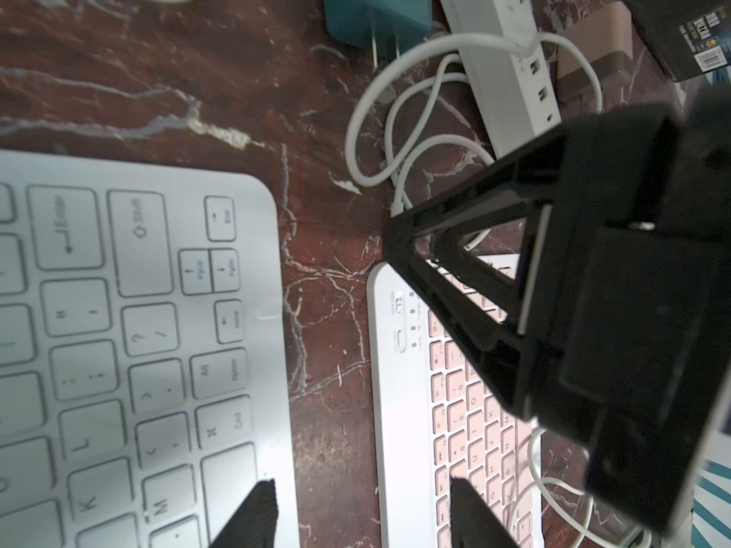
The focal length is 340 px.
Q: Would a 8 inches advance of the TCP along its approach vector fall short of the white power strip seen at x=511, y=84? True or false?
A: false
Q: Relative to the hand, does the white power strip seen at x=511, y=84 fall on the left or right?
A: right
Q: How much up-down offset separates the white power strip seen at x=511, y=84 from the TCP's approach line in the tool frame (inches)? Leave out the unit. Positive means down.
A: -4.0
